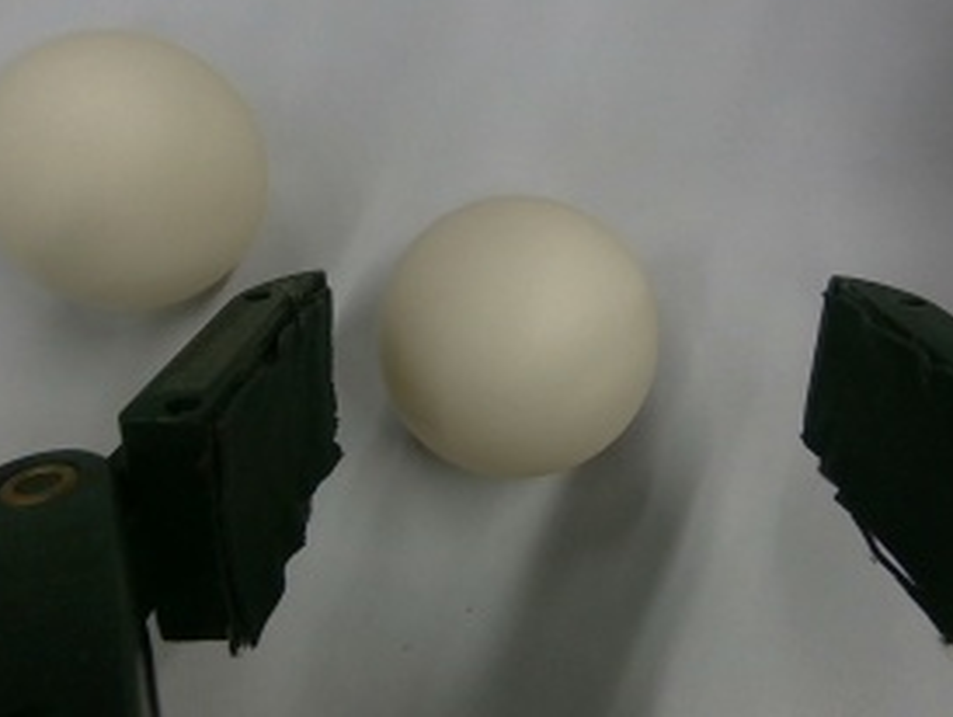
If you edit the photo so the smooth cream-white round ball near (113, 151) and the white ball near (516, 308) trade places, would the smooth cream-white round ball near (113, 151) then be on the right or left of the white ball near (516, 308)?
Answer:
right
Rotating the picture 90 degrees counterclockwise, which would sit farther right, the white ball near (516, 308) or the smooth cream-white round ball near (113, 151)?
Answer:
the white ball
Suppose the smooth cream-white round ball near (113, 151) stays put and the white ball near (516, 308) gets nudged away from it. Seen from the camera, does the white ball near (516, 308) slide right or left?
Answer:
right
